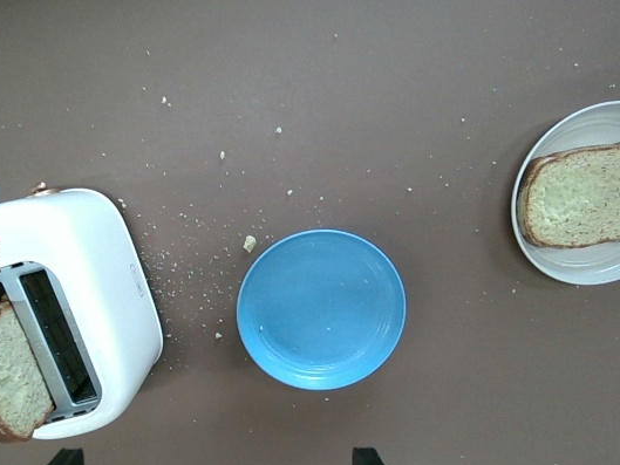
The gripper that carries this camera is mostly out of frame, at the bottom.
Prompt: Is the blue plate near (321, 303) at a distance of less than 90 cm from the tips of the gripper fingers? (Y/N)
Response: Y.

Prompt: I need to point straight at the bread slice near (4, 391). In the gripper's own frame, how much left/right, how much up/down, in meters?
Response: 0.185 m left, 0.039 m down.

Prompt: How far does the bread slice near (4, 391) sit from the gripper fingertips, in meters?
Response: ~0.270 m.

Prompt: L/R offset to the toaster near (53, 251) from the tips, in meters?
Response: 0.154 m left.

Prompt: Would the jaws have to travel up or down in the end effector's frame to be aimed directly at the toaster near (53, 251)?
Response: Up.

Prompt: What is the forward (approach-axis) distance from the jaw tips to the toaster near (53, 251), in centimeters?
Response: ~22.3 cm.

